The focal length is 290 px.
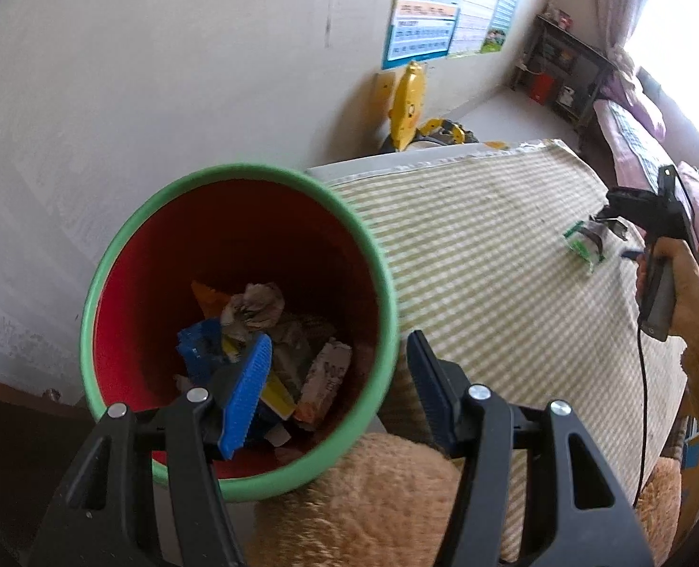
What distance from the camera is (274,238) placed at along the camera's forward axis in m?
0.262

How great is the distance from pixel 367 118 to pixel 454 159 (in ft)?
1.483

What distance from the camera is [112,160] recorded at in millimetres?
257

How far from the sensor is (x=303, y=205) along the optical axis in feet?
0.734

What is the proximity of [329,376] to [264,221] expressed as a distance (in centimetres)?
15.6

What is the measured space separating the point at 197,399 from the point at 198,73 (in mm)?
399

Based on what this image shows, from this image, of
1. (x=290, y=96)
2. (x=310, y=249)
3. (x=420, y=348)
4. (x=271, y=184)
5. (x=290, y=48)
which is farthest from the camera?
(x=290, y=96)

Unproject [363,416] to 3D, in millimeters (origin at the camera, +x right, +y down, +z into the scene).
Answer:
(8, 72, 147)

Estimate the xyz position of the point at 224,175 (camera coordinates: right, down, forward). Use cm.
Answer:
(-10.4, -8.9, 21.5)

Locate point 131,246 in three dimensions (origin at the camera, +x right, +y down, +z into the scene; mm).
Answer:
(-190, -29, 201)

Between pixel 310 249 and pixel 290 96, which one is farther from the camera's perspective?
pixel 290 96

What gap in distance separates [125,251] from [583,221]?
49.8 cm

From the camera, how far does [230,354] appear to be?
251 millimetres

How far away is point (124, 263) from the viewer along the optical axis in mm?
200

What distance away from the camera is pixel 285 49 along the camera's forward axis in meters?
0.344

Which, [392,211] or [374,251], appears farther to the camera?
[392,211]

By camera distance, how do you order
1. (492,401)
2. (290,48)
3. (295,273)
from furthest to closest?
(290,48)
(295,273)
(492,401)

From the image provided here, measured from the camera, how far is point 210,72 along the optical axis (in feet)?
0.931

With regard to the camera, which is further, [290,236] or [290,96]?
[290,96]

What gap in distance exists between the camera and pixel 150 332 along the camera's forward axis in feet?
0.795

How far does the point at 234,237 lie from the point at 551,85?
8.786ft

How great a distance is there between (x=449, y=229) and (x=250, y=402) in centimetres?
23.4

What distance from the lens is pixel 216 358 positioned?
0.743ft
